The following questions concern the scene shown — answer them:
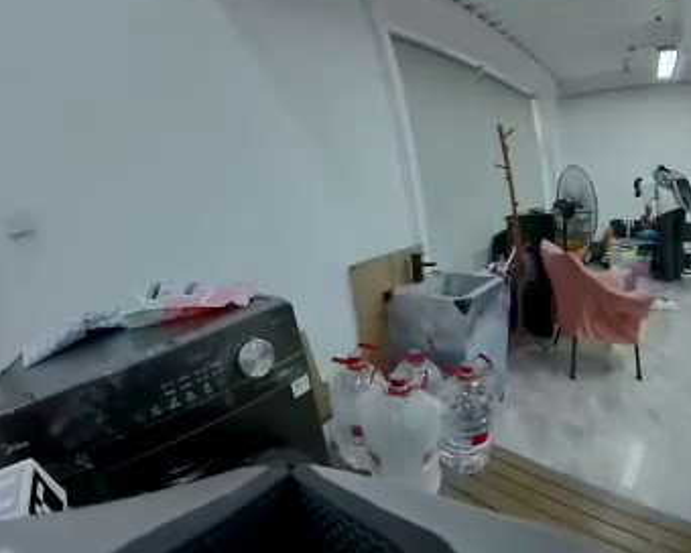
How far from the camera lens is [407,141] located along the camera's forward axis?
72.53 inches

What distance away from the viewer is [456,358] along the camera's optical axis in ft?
4.718

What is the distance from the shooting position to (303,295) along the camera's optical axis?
142.8cm

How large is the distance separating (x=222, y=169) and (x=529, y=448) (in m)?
1.938

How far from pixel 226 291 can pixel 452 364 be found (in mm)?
1238

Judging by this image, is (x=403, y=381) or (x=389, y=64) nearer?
(x=403, y=381)

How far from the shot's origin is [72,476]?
264 mm

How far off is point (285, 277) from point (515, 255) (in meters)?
1.732

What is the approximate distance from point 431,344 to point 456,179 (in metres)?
1.629

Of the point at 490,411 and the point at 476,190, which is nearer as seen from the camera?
the point at 490,411

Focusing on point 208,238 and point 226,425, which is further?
point 208,238

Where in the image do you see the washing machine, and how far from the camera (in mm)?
(149, 385), 348 mm

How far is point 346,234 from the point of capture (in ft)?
5.177

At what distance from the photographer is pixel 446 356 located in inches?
58.35

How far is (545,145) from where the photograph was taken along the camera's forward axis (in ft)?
13.384

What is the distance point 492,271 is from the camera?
118.04 inches

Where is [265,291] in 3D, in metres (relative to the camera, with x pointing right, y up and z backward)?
(-0.345, -0.062, -1.297)

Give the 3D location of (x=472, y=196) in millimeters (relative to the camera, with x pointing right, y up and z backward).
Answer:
(1155, 735, -2767)
